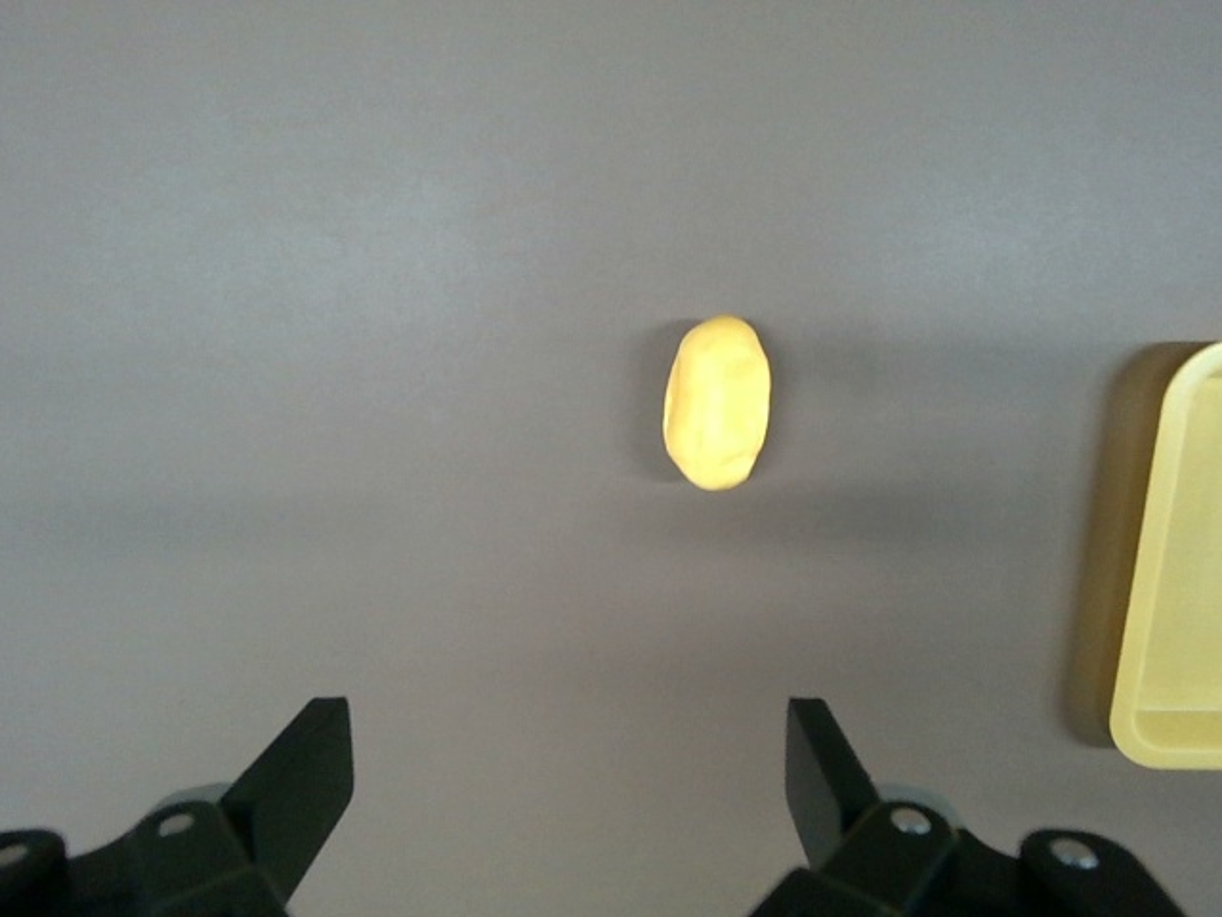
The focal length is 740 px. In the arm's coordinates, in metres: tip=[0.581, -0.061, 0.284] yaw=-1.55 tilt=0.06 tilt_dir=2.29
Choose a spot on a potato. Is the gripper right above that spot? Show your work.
Potato: pixel (715, 411)
Spot straight below the gripper: (621, 510)
Offset right in the picture ≈ 0.051 m
Offset up in the picture ≈ 0.062 m
Picture right, in the arm's axes = (cos(yaw), sin(yaw)) = (cos(-1.55), sin(-1.55)) = (0.021, -1.000)
Picture up, in the arm's axes = (-sin(yaw), cos(yaw)) = (1.000, 0.021)
Move = offset right * picture right + offset up * picture up = 0.051 * (0.021, -1.000) + 0.062 * (1.000, 0.021) = (0.063, -0.050) m
Goal = tip + move = (0.581, -0.061) + (0.063, -0.050) = (0.644, -0.111) m
Length of the move = sqrt(0.063^2 + (-0.050)^2) = 0.080 m
Lined up (within 0.02 m)? 0.080 >= 0.02, so no
